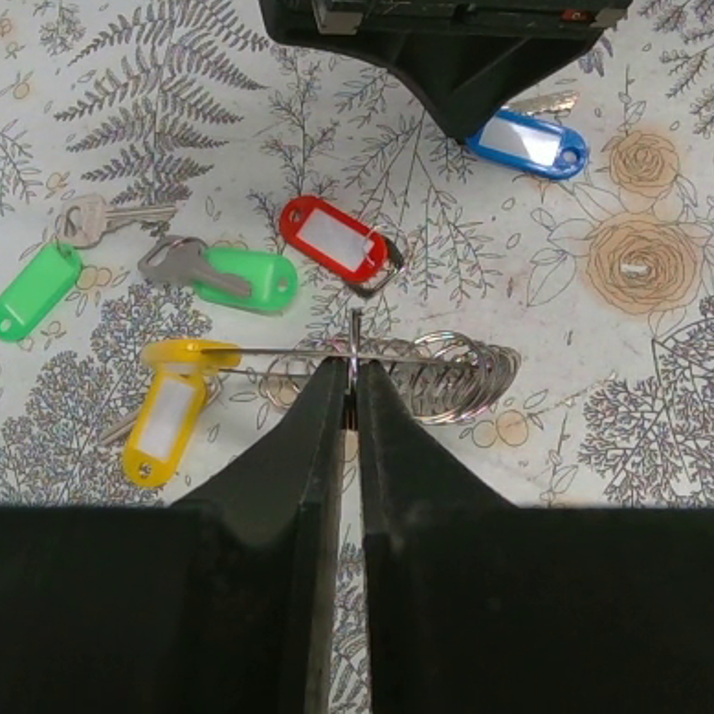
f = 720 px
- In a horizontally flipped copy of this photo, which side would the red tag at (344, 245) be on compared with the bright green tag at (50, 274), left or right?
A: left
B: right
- A
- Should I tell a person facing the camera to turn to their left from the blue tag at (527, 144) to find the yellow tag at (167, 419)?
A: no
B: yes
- A
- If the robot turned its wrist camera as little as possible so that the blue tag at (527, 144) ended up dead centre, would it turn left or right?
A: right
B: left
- A
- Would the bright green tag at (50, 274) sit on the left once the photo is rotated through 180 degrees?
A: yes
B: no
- B
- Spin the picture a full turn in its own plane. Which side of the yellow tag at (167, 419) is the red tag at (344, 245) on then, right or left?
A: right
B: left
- A
